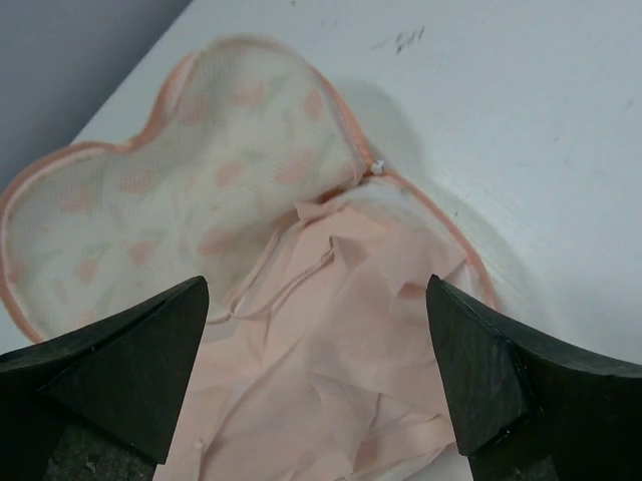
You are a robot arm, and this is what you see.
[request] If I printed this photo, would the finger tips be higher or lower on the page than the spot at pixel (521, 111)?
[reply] In the photo, the finger tips appear lower than the spot at pixel (521, 111).
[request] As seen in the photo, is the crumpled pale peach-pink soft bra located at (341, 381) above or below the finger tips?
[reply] The crumpled pale peach-pink soft bra located at (341, 381) appears below the finger tips in the photo.
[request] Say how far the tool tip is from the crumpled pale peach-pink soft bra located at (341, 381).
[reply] About 9.0 cm straight-line.
